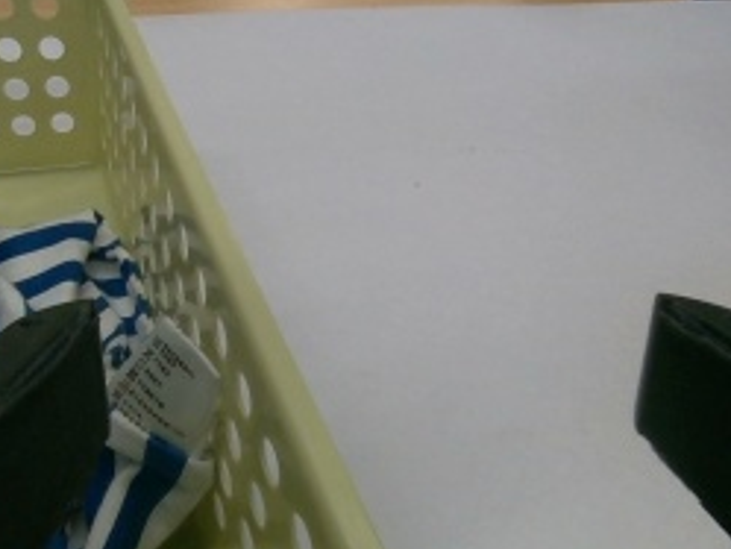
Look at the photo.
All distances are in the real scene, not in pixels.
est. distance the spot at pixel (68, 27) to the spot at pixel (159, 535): 18 cm
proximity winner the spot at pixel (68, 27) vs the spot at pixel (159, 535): the spot at pixel (159, 535)
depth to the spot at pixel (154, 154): 17 cm
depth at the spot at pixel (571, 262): 28 cm
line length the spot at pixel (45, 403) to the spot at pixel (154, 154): 11 cm
